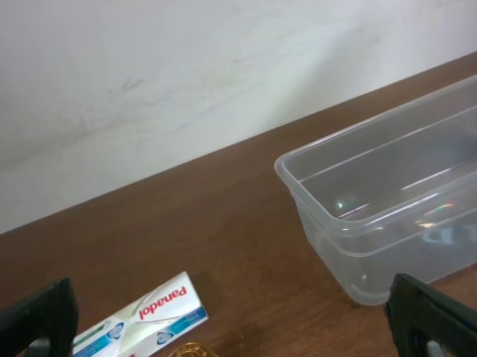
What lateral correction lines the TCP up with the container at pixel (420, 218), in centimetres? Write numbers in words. Right: twelve centimetres
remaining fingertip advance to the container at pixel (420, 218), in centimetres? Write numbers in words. Eleven centimetres
